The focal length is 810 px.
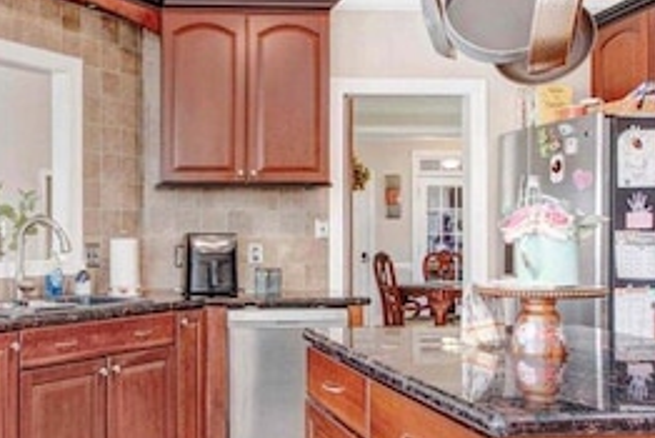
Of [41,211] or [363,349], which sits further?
[41,211]

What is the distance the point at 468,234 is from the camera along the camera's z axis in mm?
4802

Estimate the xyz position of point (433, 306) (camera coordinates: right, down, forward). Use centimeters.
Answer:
(96, 85, 821)

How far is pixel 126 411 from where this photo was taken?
3.32 m

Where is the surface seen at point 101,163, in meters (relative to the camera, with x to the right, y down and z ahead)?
(-1.14, -0.28, 3.96)

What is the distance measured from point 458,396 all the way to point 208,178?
283 centimetres

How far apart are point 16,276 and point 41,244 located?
521 mm

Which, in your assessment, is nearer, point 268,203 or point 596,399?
point 596,399

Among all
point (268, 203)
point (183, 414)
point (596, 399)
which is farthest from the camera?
point (268, 203)

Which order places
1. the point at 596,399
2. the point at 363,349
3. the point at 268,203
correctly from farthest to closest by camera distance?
the point at 268,203, the point at 363,349, the point at 596,399

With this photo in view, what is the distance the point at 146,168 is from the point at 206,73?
23.5 inches

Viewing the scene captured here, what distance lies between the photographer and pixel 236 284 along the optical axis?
413cm

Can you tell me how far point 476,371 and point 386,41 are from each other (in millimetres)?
3240

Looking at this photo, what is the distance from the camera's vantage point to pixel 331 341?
7.13ft

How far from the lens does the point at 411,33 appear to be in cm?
473

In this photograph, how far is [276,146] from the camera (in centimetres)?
420

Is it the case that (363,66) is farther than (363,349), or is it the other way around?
(363,66)

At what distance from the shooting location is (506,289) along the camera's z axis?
1.91 meters

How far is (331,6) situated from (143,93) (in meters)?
1.07

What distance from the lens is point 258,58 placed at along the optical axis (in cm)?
418

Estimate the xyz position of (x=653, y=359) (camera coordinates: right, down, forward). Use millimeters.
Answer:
(709, 317, 2005)

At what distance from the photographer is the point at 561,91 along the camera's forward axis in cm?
436

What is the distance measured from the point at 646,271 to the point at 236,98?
6.62 feet
